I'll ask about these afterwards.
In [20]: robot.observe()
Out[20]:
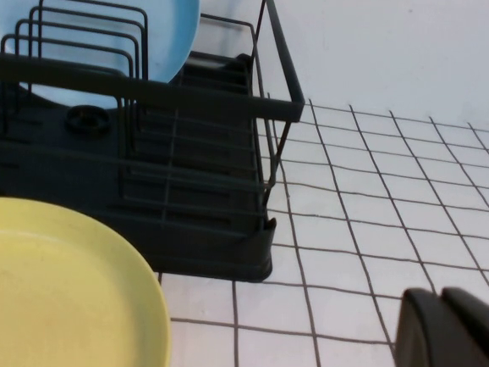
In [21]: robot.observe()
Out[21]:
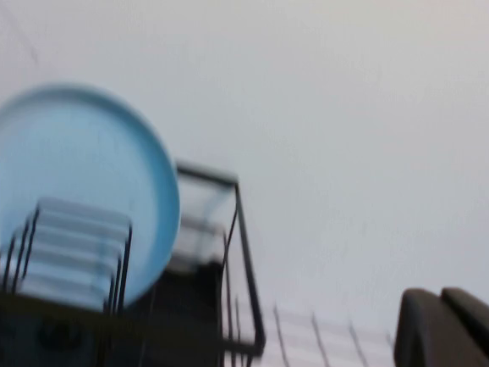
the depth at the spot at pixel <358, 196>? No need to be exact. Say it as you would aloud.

fifty-two centimetres

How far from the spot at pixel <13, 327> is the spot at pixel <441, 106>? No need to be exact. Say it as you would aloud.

forty-three centimetres

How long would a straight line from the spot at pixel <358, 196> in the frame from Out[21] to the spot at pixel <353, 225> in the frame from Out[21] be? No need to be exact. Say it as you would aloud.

three centimetres

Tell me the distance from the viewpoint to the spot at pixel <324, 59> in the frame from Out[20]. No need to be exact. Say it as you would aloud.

fifty-six centimetres

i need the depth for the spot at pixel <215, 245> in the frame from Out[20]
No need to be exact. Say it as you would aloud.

thirty-three centimetres

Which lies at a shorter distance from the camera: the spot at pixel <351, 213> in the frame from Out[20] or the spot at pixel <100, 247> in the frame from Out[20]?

the spot at pixel <100, 247> in the frame from Out[20]

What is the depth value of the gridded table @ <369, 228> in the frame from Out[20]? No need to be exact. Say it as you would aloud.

forty-two centimetres

